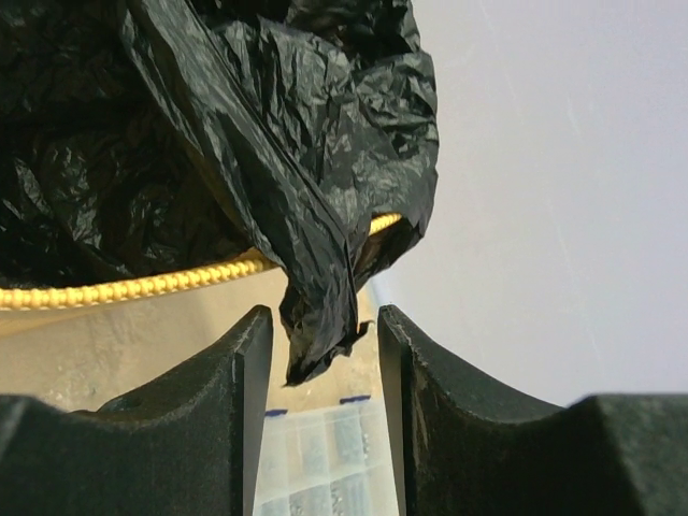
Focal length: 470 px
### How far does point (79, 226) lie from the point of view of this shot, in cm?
approx. 17.1 centimetres

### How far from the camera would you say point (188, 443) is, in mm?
approx. 61 millimetres

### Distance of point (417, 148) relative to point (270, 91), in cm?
approx. 7.4 centimetres

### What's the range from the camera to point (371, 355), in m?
approx. 0.597 metres

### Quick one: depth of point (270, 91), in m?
approx. 0.143 metres

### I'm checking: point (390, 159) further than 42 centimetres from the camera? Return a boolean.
false

